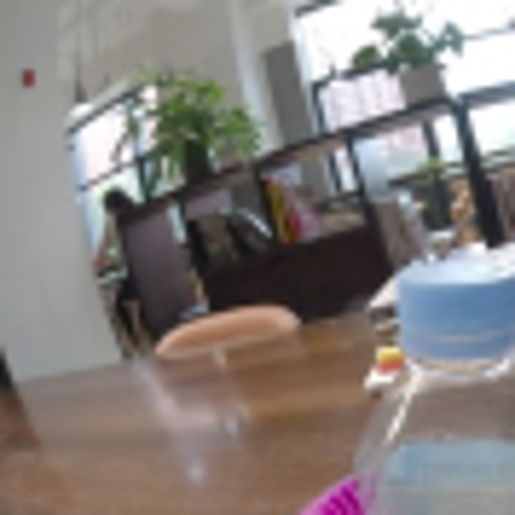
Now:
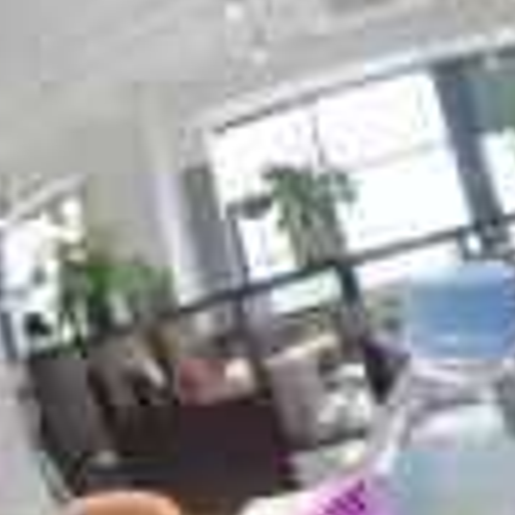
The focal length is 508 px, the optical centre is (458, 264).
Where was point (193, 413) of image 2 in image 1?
[296, 252]
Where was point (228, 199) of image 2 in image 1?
[309, 76]
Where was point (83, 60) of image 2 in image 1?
out of view
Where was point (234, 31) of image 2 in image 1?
out of view
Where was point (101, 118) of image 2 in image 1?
[179, 6]
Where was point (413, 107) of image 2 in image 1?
out of view
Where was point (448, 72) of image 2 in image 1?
out of view
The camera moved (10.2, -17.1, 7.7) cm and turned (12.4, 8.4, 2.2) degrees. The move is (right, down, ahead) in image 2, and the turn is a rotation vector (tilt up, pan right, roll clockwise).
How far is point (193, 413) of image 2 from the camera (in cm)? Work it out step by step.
Match in image 1: (296, 252)
Lens distortion: too large to triangulate
Depth: about 153.5 cm
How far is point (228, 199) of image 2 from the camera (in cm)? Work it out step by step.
Match in image 1: (309, 76)
Lens distortion: too large to triangulate
Depth: about 598.9 cm
